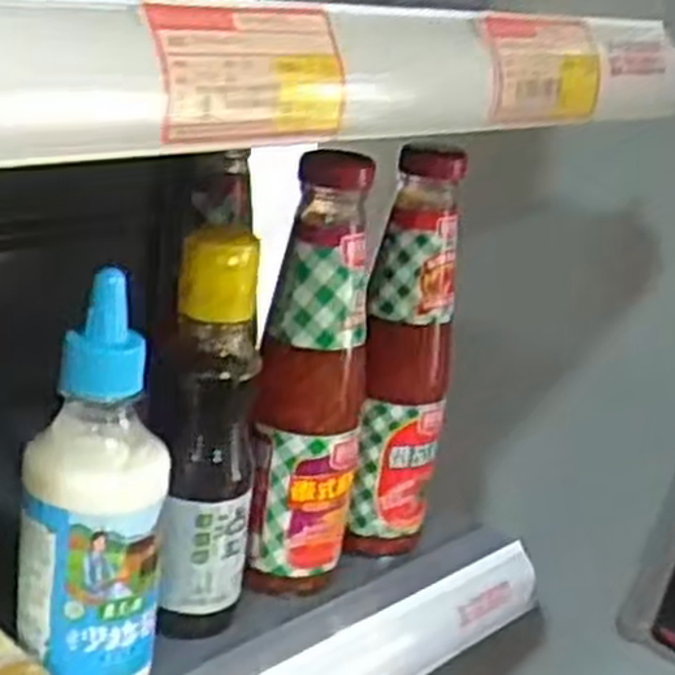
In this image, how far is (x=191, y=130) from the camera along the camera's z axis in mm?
276

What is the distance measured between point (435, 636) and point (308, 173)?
0.242m

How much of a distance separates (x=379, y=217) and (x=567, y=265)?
0.929ft

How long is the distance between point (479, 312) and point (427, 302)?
317mm

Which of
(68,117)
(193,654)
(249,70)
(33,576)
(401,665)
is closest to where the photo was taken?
(68,117)

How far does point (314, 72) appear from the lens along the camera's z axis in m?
0.308

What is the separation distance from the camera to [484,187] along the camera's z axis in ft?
2.619

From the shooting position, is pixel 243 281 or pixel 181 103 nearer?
pixel 181 103

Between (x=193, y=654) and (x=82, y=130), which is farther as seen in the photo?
(x=193, y=654)

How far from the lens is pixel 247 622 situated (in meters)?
0.477

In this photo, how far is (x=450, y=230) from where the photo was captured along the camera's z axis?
50.6 cm

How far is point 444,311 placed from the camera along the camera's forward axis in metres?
0.518

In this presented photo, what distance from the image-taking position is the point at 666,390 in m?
0.683

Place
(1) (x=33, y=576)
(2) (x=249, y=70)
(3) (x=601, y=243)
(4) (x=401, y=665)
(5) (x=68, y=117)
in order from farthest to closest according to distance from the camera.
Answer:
(3) (x=601, y=243), (4) (x=401, y=665), (1) (x=33, y=576), (2) (x=249, y=70), (5) (x=68, y=117)

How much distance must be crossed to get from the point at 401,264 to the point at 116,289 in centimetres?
17.6

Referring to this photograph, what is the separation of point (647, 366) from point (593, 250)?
0.092m

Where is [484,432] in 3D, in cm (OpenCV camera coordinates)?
(11.4, 7.6, 81.7)

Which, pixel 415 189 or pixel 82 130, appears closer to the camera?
pixel 82 130

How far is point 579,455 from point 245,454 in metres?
0.374

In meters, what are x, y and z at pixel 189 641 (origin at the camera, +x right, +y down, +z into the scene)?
(-0.068, 0.141, 0.457)

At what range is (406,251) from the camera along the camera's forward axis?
0.502 metres

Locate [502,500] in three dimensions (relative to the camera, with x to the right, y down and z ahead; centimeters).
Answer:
(12.8, 12.8, 81.0)

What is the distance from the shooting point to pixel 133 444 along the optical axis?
1.277ft
